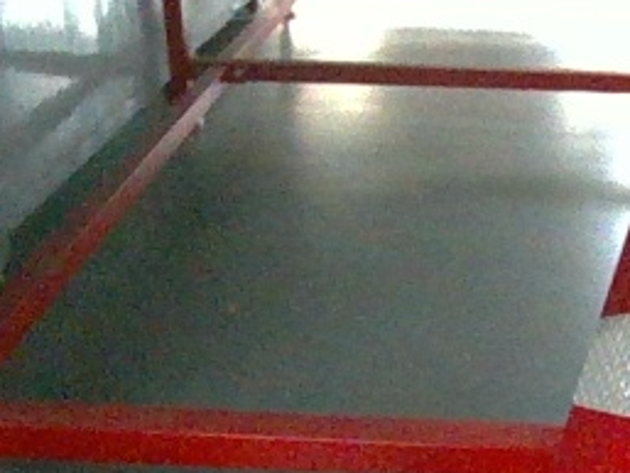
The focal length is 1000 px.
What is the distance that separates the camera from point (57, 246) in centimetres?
127.1

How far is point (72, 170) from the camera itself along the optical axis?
1699 millimetres

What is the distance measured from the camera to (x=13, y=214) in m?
1.47

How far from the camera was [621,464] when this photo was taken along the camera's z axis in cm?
50.1

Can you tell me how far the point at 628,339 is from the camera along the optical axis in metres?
0.51
